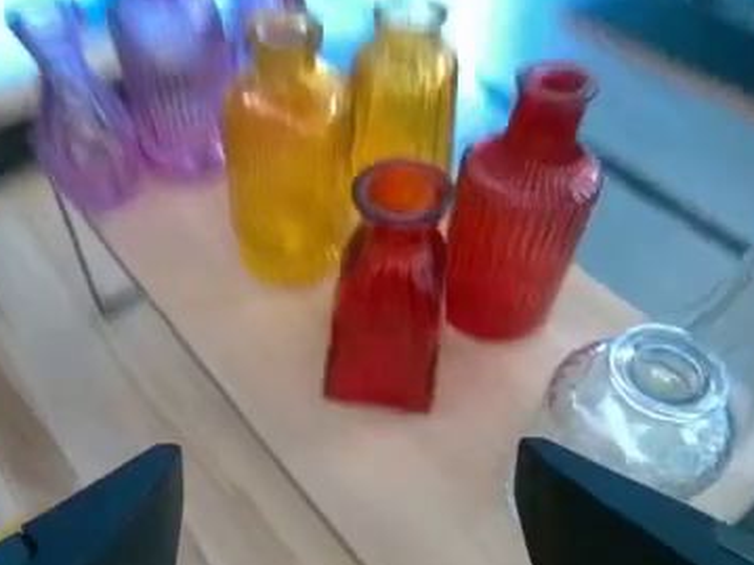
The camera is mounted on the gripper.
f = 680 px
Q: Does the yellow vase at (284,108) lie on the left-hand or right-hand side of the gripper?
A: left
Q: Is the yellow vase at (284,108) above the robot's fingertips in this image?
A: yes
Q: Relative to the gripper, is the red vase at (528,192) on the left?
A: no
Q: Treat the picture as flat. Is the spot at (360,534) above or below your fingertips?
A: below
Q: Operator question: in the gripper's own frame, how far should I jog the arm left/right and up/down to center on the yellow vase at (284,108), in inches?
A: left: 0.5 inches / up: 2.1 inches
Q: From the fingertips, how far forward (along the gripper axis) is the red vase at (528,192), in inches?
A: 7.3 inches
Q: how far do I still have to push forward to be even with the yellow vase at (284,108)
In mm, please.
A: 222 millimetres
